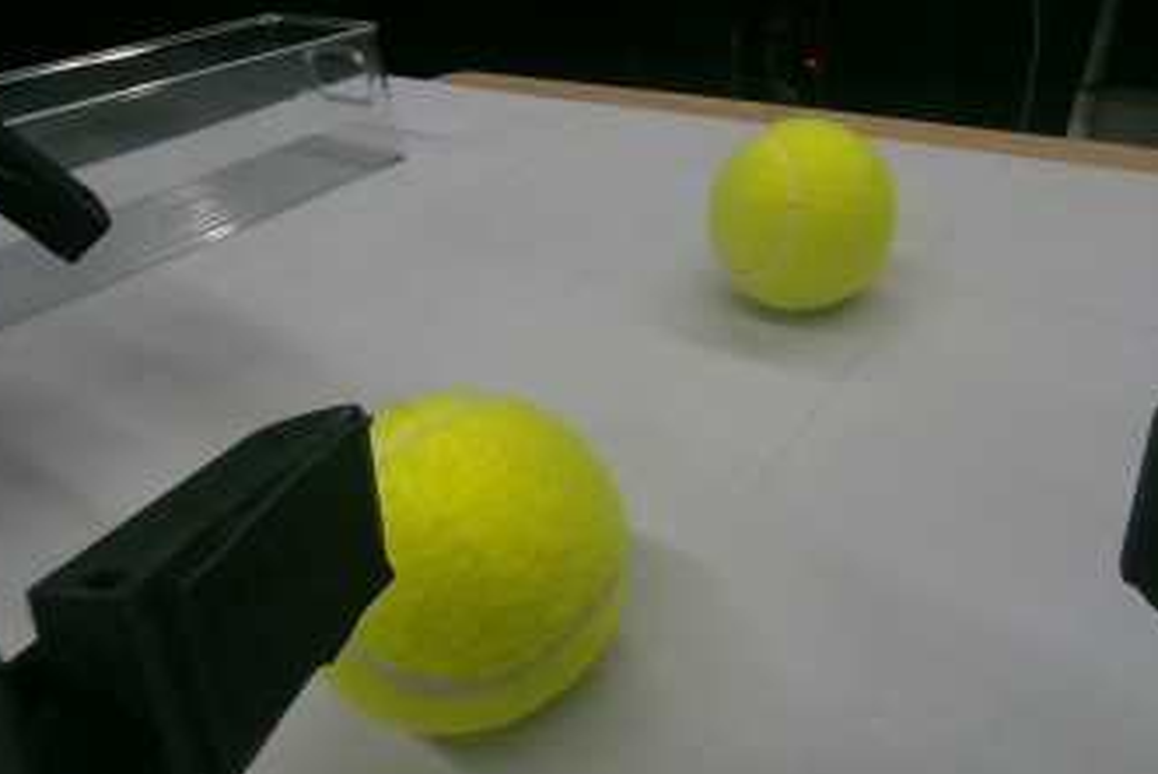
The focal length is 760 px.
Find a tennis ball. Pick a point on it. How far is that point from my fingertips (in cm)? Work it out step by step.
Where the fingertips would meet: pixel (747, 453), depth ≈ 11.2 cm
Tennis ball: pixel (484, 628), depth ≈ 12.5 cm
Forward = object depth − fingertip depth = 12.5 − 11.2 = 1.3 cm
Right of the fingertips ≈ -4.2 cm
Down from the fingertips ≈ 3.0 cm
Total distance = √(forward² + right² + down²) = √(1.3² + (-4.2)² + 3.0²) = 5.3 cm
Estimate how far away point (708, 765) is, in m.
0.15
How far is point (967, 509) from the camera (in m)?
0.20
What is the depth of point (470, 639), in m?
0.12
